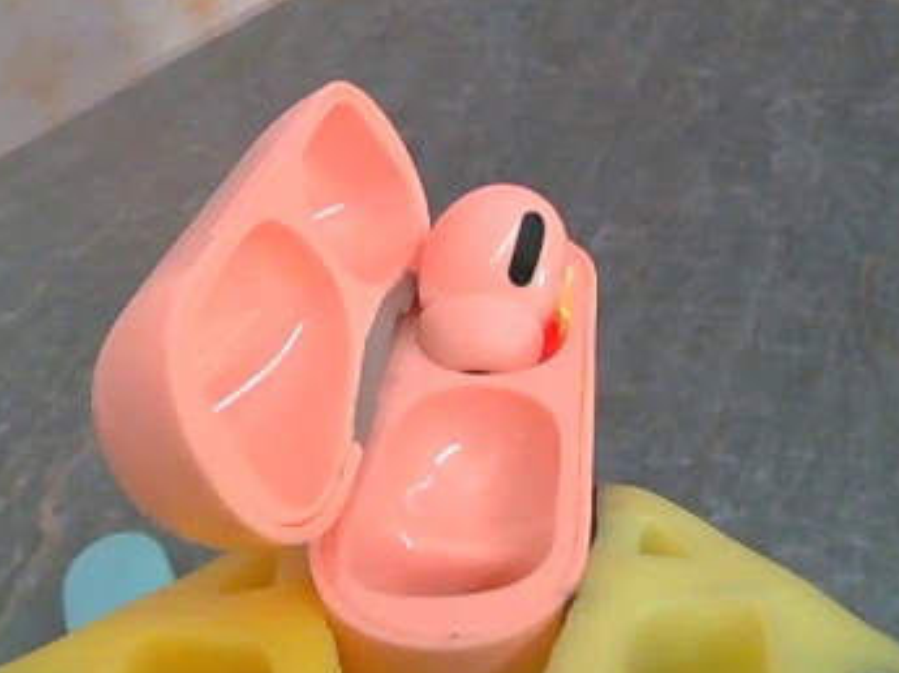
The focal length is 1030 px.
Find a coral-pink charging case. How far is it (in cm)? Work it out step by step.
Position in the image: (444, 528)
Opposite edges: (176, 247), (588, 544)
Span in the image = √((588 − 176)² + (544 − 247)²) = 508 px
Physical span ≈ 3.7 cm
Depth = focal length × physical span ÷ span in the image = 1030 × 3.7 ÷ 508 = 7.5 cm
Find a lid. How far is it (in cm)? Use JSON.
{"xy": [230, 363], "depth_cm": 7.5}
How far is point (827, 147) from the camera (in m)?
0.617
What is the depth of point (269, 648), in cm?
6.6
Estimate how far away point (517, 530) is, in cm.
7.8
